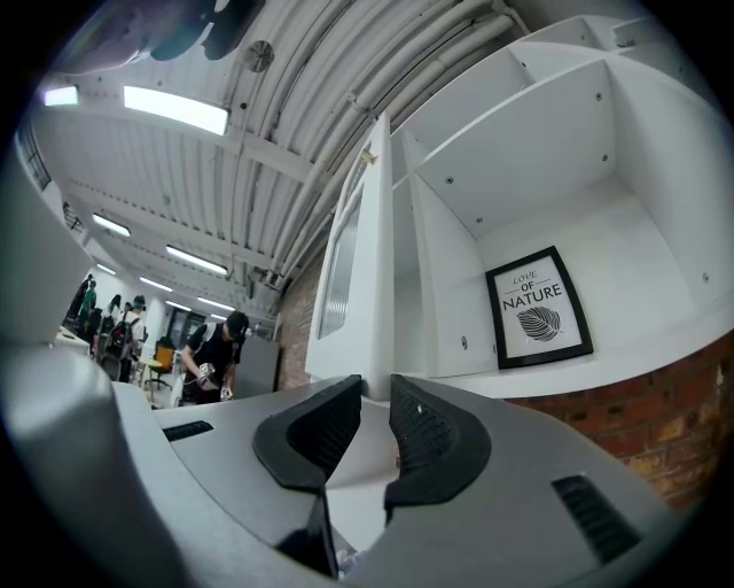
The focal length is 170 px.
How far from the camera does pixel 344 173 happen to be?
3.510 ft

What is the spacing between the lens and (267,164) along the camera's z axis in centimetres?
114.8

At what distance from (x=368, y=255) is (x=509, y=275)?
30.5cm

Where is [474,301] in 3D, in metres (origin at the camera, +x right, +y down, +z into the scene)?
(0.148, 0.014, 0.232)

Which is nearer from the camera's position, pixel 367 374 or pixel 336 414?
pixel 336 414

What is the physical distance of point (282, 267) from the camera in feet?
7.767

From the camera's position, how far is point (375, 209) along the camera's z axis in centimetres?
15.4

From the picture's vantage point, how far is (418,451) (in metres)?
0.071

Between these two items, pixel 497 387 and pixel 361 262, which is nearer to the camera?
pixel 497 387

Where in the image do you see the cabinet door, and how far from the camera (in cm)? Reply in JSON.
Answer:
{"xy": [369, 276], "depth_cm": 13.6}

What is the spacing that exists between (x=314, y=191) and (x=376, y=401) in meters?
1.515

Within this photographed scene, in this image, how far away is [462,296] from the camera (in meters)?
0.208

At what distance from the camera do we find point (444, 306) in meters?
0.168

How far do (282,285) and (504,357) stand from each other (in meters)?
3.010

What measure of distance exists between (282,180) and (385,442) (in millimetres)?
2100

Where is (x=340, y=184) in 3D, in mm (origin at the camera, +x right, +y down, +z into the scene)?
(-240, -798, 1157)

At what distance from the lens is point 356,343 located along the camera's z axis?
0.128m

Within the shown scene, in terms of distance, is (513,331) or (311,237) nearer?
(513,331)
